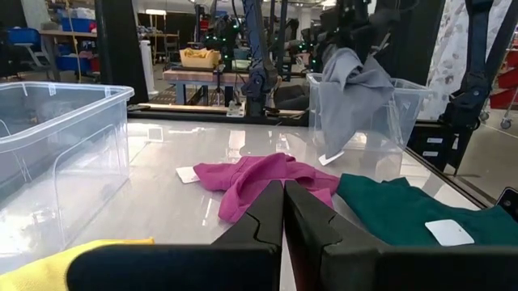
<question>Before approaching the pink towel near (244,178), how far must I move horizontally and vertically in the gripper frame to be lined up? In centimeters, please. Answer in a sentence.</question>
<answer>Aligning the claw with the pink towel near (244,178) in the end effector's frame takes 3.4 cm to the left and 10.6 cm down.</answer>
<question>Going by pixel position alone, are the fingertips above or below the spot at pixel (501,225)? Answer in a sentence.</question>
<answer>The fingertips appear above the spot at pixel (501,225) in the 2D image.</answer>
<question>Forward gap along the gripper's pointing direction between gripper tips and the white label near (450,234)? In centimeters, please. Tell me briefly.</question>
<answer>Estimated 17.9 cm.</answer>
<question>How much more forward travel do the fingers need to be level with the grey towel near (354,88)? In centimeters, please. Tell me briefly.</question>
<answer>Still 38.5 cm.</answer>
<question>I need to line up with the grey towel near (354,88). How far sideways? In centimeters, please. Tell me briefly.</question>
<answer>15.8 cm to the right, approximately.</answer>
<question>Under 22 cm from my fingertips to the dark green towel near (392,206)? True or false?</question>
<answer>false</answer>
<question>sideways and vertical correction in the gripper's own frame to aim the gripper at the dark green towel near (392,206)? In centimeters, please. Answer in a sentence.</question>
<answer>Move the gripper 17.6 cm to the right and 14.8 cm down.</answer>
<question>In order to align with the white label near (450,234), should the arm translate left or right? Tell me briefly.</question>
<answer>The white label near (450,234)? right.</answer>
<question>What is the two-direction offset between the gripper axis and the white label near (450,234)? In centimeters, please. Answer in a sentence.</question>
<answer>In the tool frame, pointing the fingers straight at the white label near (450,234) calls for a shift of 23.2 cm to the right and 16.2 cm down.</answer>
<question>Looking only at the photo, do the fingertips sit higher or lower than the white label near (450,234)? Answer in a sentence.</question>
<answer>In the photo, the fingertips appear higher than the white label near (450,234).</answer>
